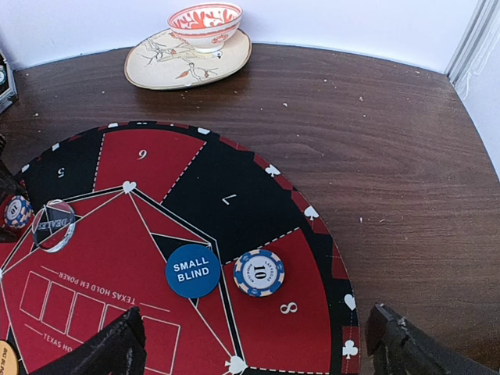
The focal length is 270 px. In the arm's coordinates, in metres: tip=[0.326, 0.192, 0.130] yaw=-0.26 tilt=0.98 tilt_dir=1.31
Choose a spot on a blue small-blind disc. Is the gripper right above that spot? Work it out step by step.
Blue small-blind disc: pixel (193, 266)
Where the gripper would land: (258, 331)
Offset right in the picture: about -0.056 m
Offset up in the picture: about 0.054 m
Picture right, in the arm's axes = (cos(yaw), sin(yaw)) = (cos(-0.26), sin(-0.26)) = (0.966, -0.257)
Picture up, in the arm's axes = (-sin(yaw), cos(yaw)) = (0.257, 0.966)
Move = offset right * picture right + offset up * picture up = -0.056 * (0.966, -0.257) + 0.054 * (0.257, 0.966) = (-0.040, 0.067) m
New position = tip + move = (0.326, 0.192) + (-0.040, 0.067) = (0.286, 0.259) m
Distance to move = sqrt((-0.040)^2 + 0.067^2) = 0.078 m
Lined up (within 0.02 m)? 0.078 >= 0.02, so no
